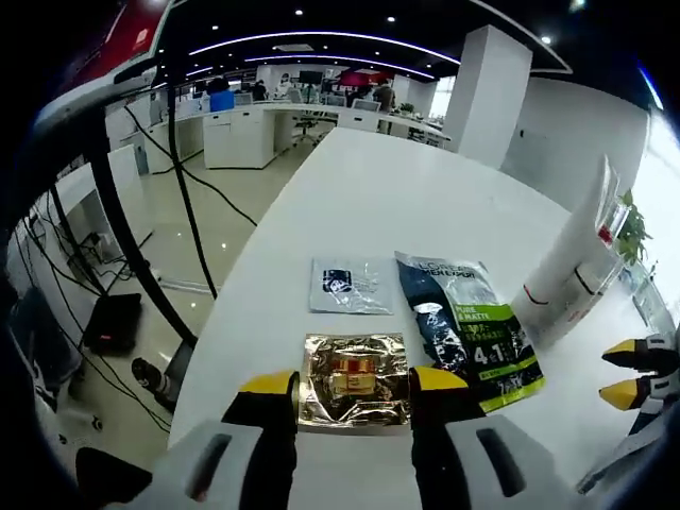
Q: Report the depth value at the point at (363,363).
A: About 13.3 cm
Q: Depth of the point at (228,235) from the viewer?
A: About 127.7 cm
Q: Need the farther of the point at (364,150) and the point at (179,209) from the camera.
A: The point at (179,209)
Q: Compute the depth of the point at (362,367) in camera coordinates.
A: About 13.1 cm
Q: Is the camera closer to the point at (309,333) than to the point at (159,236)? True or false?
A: True
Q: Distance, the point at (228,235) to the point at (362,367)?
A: About 141.5 cm
